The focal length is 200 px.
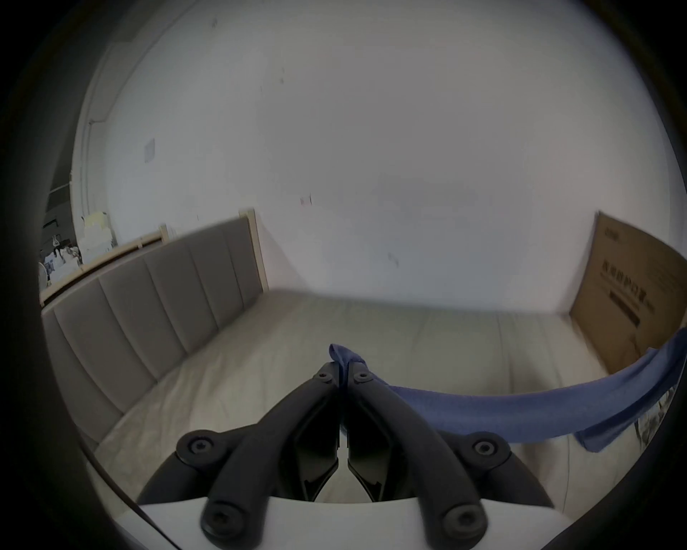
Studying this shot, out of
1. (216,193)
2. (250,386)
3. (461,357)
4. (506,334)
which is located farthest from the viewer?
(216,193)

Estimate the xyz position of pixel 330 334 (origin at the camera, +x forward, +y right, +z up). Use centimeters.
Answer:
(61.6, -4.2, -18.3)

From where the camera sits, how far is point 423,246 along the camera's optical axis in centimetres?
65.8

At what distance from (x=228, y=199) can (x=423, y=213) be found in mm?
841

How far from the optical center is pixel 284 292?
88.8 cm

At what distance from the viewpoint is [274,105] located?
22.71 inches

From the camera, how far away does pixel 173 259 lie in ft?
1.50

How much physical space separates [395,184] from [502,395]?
0.68 m

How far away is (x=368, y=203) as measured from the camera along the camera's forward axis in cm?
65.7

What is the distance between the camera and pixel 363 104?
20.03 inches

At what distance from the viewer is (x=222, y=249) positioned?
643 mm

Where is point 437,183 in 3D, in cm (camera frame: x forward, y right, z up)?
(55.7, 29.5, 29.3)

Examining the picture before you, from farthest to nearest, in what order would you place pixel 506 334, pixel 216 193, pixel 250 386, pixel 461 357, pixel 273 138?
pixel 216 193
pixel 273 138
pixel 506 334
pixel 461 357
pixel 250 386

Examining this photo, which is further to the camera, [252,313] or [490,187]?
[252,313]

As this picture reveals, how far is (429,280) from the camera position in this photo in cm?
70.1

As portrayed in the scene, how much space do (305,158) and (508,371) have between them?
37.02 inches

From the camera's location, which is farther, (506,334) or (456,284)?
(456,284)

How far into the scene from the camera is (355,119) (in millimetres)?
540

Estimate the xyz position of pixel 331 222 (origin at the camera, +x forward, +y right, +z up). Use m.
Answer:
(0.725, -0.045, 0.193)

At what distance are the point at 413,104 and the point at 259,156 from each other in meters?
0.61

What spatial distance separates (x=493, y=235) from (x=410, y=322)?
415 mm

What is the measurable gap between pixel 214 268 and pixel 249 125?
609 mm

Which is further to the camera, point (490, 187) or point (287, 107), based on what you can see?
point (287, 107)
